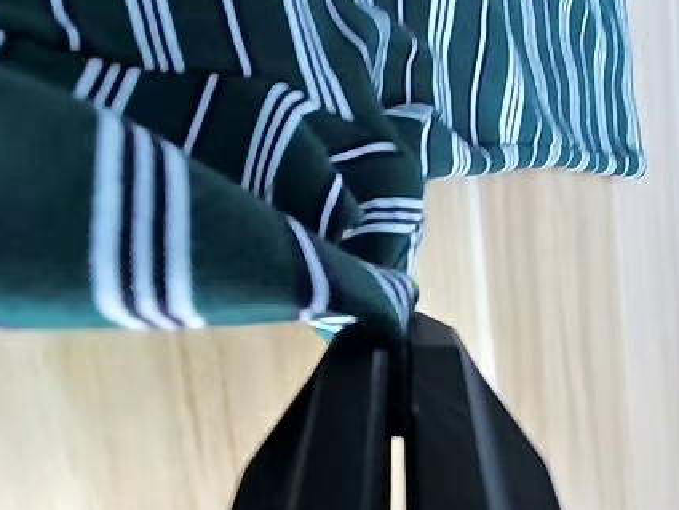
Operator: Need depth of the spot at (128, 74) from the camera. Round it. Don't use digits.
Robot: Twelve centimetres
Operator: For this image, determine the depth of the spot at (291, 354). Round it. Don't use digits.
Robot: Fifteen centimetres
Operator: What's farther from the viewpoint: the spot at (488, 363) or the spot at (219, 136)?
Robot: The spot at (488, 363)
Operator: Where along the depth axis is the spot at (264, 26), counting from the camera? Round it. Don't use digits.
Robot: Fourteen centimetres
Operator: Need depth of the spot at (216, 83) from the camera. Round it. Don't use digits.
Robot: Thirteen centimetres
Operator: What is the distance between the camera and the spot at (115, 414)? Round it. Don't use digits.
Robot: Twelve centimetres
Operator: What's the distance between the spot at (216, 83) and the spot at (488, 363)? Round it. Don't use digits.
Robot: Sixteen centimetres
